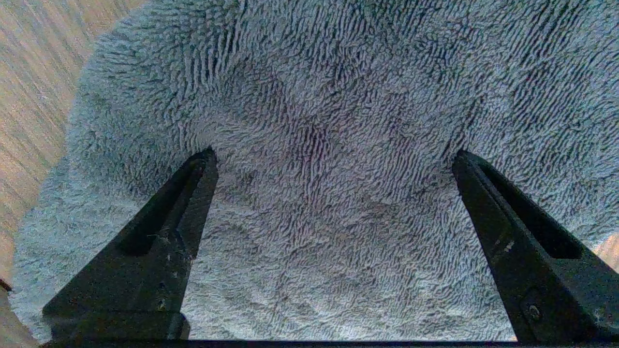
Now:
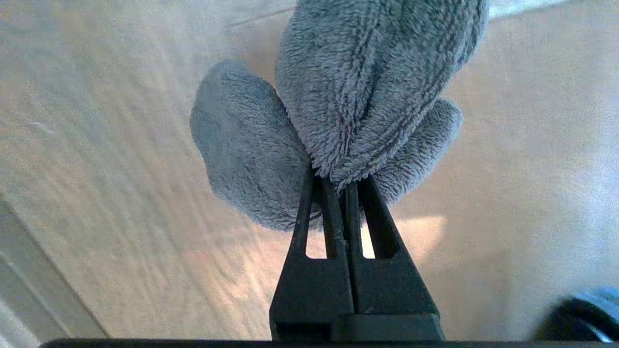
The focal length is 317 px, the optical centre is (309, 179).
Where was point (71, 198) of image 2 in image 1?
out of view
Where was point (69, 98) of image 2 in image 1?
out of view
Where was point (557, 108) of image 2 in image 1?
out of view
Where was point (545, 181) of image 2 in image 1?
out of view
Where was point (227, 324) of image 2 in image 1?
out of view
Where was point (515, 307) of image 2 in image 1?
out of view
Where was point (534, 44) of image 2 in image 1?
out of view
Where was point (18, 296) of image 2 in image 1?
out of view
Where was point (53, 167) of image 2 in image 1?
out of view
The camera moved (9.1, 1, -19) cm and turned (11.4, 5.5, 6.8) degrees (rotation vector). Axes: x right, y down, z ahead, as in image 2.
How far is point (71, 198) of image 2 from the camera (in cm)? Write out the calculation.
In image 1: out of view, so can't triangulate
Depth ≈ 29.0 cm
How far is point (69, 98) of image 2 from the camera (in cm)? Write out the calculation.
In image 1: out of view, so can't triangulate
Depth ≈ 25.7 cm
